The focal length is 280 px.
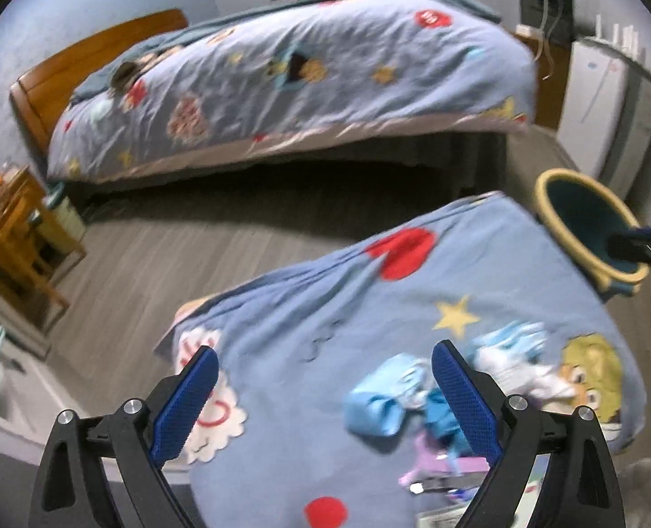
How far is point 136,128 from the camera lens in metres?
0.671

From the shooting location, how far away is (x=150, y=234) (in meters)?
0.838

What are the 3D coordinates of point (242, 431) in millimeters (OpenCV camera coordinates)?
(-79, 158, 220)

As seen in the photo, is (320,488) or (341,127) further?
(341,127)

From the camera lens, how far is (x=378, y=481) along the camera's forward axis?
0.596ft

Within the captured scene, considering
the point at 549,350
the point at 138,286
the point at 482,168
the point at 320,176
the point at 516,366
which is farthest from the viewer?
the point at 320,176

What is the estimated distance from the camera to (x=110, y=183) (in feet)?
3.068

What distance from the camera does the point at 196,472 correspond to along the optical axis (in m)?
0.191

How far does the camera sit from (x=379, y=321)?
0.281 meters

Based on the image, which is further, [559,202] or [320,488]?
[559,202]

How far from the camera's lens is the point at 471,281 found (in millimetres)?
291

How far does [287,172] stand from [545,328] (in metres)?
0.845

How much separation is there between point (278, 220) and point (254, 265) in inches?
6.21

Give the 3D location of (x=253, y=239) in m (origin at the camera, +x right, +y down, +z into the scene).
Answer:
(-0.193, -0.065, 0.726)

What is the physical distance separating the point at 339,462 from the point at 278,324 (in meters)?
0.153

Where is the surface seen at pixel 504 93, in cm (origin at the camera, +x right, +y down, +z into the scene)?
(28.7, -27.6, 31.4)

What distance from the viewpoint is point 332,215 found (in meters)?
0.736

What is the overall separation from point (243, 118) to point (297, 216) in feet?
0.998

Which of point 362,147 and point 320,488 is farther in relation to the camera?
point 362,147

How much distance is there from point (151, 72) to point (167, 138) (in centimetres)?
27.4

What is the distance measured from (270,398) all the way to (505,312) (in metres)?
0.265

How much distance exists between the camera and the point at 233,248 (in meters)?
0.719

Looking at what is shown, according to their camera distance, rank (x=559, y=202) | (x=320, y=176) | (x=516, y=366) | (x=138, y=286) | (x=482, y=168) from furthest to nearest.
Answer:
1. (x=320, y=176)
2. (x=138, y=286)
3. (x=482, y=168)
4. (x=559, y=202)
5. (x=516, y=366)
